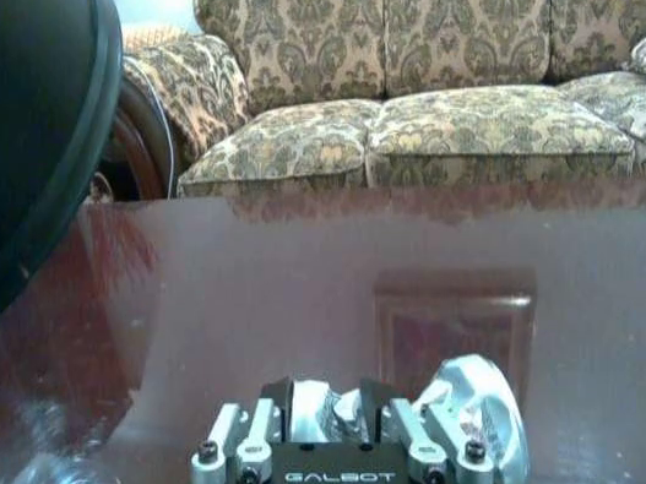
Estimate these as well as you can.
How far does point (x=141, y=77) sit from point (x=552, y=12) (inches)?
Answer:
50.2 in
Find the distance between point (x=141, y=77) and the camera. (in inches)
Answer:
43.5 in
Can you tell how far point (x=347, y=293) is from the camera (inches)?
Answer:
14.9 in
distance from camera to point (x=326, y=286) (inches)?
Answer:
15.5 in
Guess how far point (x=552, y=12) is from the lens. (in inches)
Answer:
52.3 in
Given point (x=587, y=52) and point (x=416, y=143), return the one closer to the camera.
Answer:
point (x=416, y=143)
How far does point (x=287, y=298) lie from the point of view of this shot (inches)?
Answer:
15.2 in
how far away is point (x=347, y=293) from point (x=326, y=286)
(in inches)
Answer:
1.0 in
